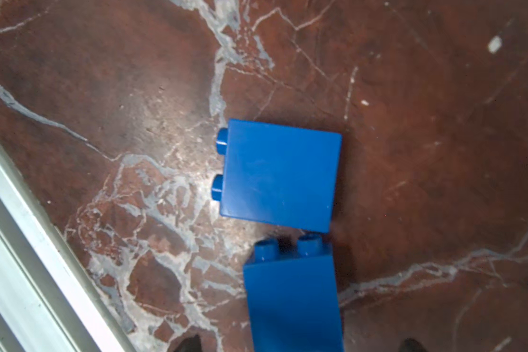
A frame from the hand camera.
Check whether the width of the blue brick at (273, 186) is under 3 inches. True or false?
True
